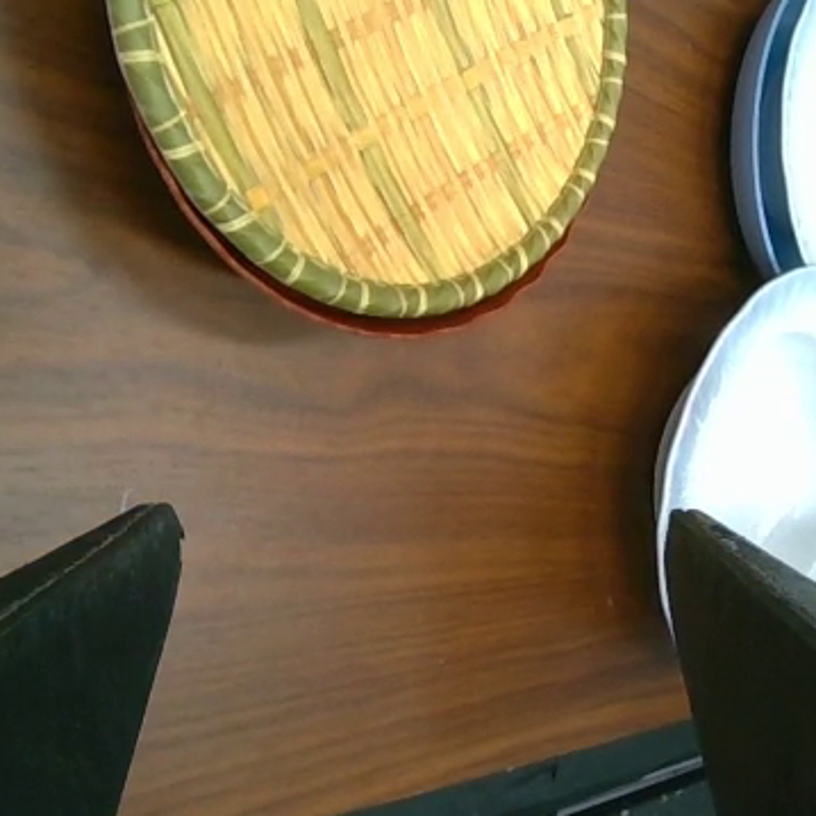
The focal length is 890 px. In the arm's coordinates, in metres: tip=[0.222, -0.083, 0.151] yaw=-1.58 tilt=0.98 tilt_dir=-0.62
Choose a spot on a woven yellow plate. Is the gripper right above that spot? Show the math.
Woven yellow plate: at (371, 14)
Going straight down, the gripper lands at: (112, 425)
Error right in the image ≈ 0.063 m
Error up in the image ≈ 0.119 m
Image right, in the arm's axes = (cos(yaw), sin(yaw)) = (cos(-1.58), sin(-1.58)) = (-0.009, -1.000)
Image up, in the arm's axes = (-sin(yaw), cos(yaw)) = (1.000, -0.009)
Move = error right × image right + error up × image up = 0.063 × (-0.009, -1.000) + 0.119 × (1.000, -0.009) = (0.118, -0.064) m
Target = tip + move = (0.222, -0.083) + (0.118, -0.064) = (0.340, -0.147) m
Distance to move = √(0.118² + (-0.064)²) = 0.134 m
Lined up (within 0.02 m)? 0.134 ≥ 0.02, so no
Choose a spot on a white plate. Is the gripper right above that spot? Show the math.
White plate: at (780, 435)
Going straight down, the gripper lands at: (112, 425)
Error right in the image ≈ 0.342 m
Error up in the image ≈ -0.035 m
Image right, in the arm's axes = (cos(yaw), sin(yaw)) = (cos(-1.58), sin(-1.58)) = (-0.009, -1.000)
Image up, in the arm's axes = (-sin(yaw), cos(yaw)) = (1.000, -0.009)
Move = error right × image right + error up × image up = 0.342 × (-0.009, -1.000) + (-0.035) × (1.000, -0.009) = (-0.038, -0.342) m
Target = tip + move = (0.222, -0.083) + (-0.038, -0.342) = (0.184, -0.425) m
Distance to move = √((-0.038)² + (-0.342)²) = 0.344 m
Lined up (within 0.02 m)? 0.344 ≥ 0.02, so no
